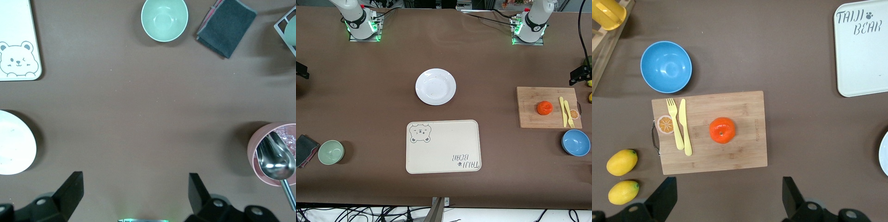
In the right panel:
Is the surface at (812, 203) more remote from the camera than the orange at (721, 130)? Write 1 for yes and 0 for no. 0
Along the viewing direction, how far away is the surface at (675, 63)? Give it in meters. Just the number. 0.509
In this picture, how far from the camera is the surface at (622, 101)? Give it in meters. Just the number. 0.533
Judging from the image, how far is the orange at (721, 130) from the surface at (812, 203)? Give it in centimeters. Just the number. 39.2
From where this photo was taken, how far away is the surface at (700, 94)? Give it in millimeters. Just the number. 538
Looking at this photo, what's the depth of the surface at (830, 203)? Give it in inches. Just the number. 23.8
